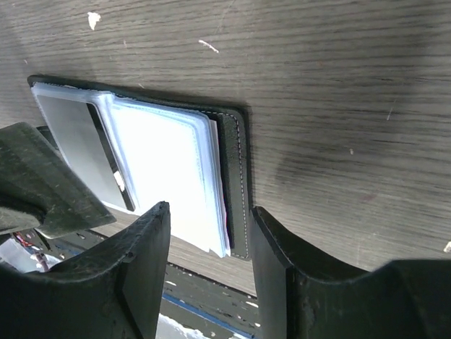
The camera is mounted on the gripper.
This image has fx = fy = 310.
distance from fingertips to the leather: 4 cm
